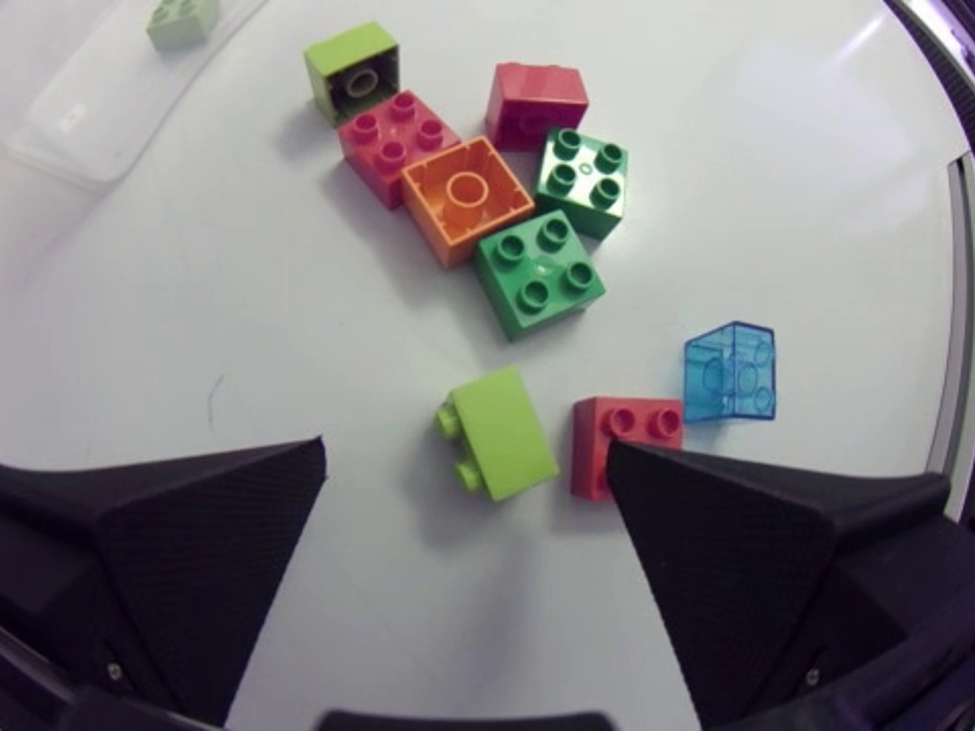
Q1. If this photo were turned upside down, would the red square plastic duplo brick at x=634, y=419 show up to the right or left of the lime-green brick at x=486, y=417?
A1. left

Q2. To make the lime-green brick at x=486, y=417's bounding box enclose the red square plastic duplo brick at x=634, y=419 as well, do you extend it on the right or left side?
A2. right

